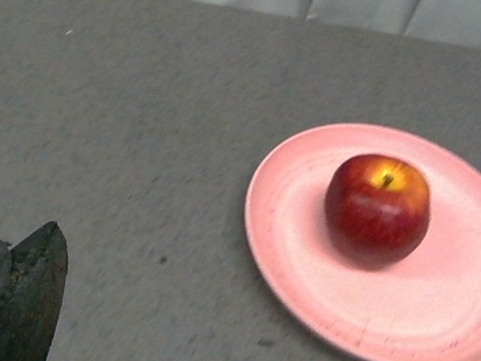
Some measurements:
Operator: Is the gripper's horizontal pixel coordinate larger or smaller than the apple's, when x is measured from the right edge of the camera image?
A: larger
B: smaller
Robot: A
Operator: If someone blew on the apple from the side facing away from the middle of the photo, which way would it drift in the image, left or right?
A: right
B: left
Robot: B
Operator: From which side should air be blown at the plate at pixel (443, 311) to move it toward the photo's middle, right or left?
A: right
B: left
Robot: A
